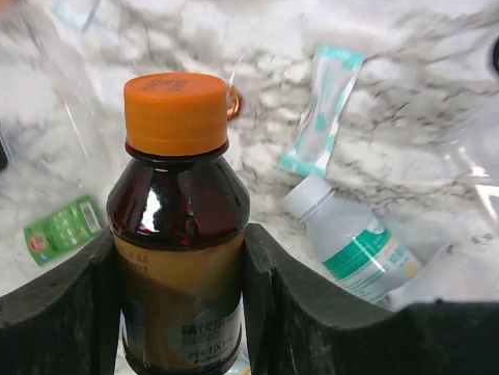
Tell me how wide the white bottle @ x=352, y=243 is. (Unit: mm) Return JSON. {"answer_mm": 40}
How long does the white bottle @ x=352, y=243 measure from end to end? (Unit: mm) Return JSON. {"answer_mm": 77}
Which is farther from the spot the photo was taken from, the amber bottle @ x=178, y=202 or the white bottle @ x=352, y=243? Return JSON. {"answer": "white bottle"}
